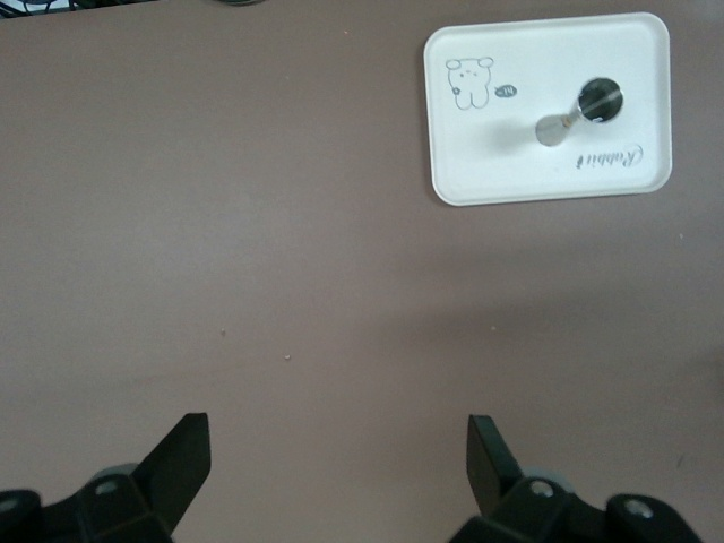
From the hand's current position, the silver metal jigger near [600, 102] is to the right.
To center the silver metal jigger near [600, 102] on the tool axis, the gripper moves 25cm to the right and 21cm up.
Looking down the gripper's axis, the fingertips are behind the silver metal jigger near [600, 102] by 30cm.
